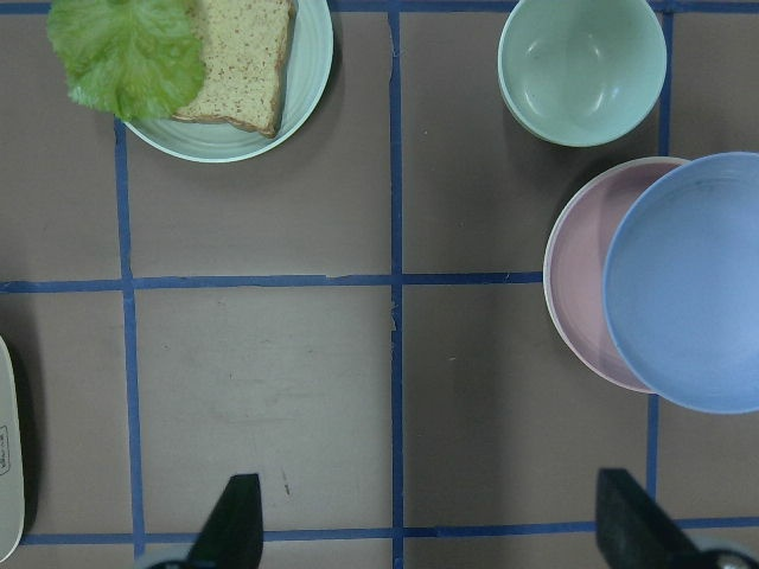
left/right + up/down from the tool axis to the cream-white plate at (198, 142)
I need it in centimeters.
Left 17.5 centimetres and up 14.5 centimetres

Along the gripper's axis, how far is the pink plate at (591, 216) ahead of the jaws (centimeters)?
Approximately 34.4 centimetres

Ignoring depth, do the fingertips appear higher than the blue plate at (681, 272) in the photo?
No

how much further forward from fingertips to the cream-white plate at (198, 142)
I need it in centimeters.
Approximately 33.4 centimetres

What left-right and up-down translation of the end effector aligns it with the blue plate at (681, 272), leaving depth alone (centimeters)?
Right 25.6 centimetres and up 3.2 centimetres

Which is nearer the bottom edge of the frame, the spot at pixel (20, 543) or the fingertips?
The spot at pixel (20, 543)

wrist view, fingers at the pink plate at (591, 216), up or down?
Up

